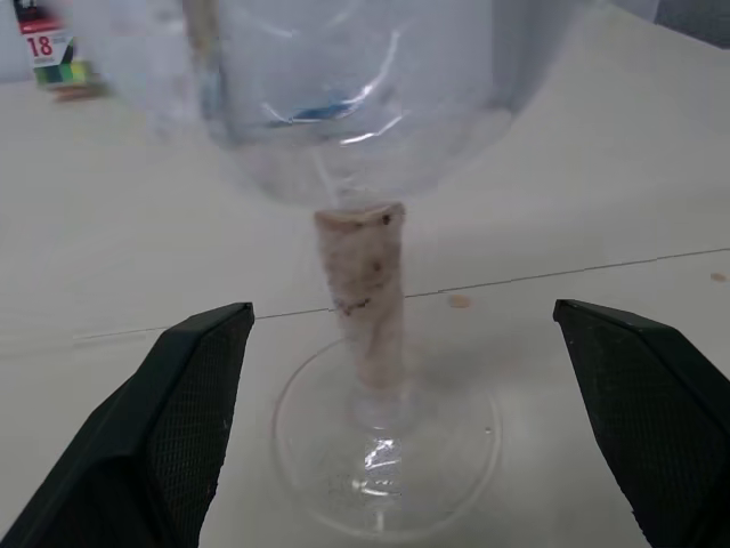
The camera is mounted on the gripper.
In this photo, of pixel (58, 85) and pixel (672, 399), the one closer to the camera is pixel (672, 399).
From where the picture was taken, pixel (704, 505) is about 0.061 meters away.
Between pixel (672, 399) and pixel (640, 355), the distance is 0.009 meters.
Taking depth into account, pixel (58, 85) and pixel (645, 505) are 0.530 meters apart.
Looking through the camera, pixel (649, 507) is about 0.070 meters away.
